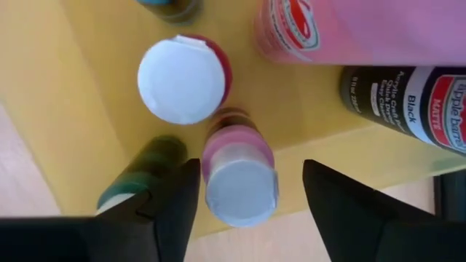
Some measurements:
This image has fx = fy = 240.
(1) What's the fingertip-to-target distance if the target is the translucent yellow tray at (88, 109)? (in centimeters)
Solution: Roughly 13.7 cm.
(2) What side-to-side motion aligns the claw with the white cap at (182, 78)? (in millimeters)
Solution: 26 mm left, roughly.
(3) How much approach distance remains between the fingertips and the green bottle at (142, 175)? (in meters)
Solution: 0.007 m from the fingertips.
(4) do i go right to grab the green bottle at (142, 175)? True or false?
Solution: false
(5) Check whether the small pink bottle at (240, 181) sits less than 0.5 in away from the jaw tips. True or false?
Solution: false
